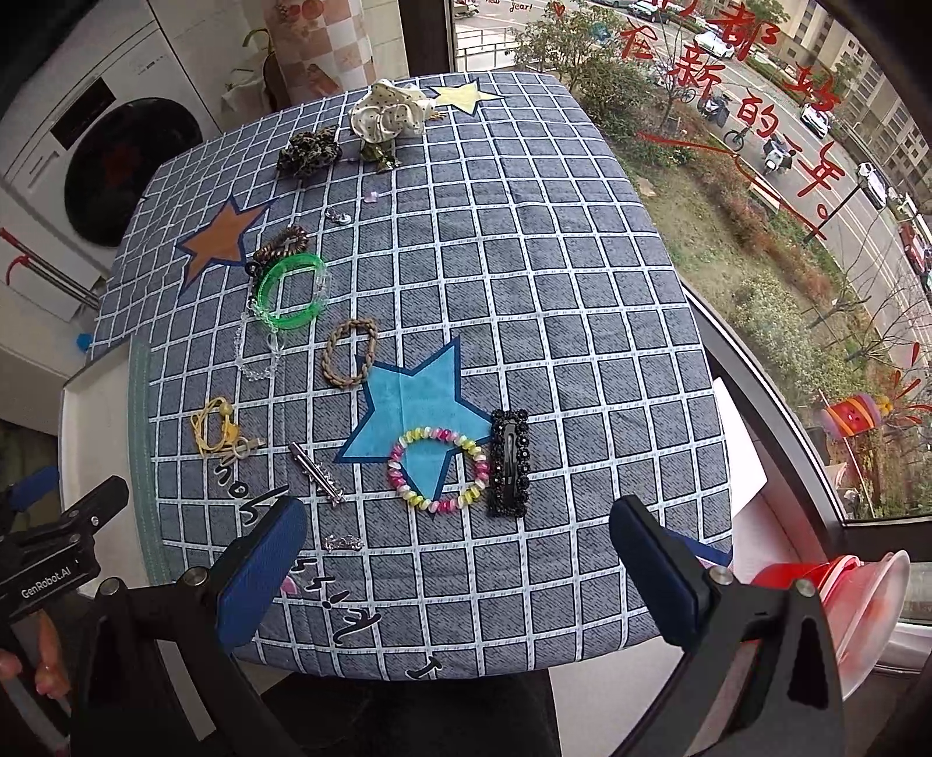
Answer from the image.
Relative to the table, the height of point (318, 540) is 0.0 cm.
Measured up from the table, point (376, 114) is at 5.8 cm.
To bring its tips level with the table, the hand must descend 13.6 cm.
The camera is 27.0 cm above the table.
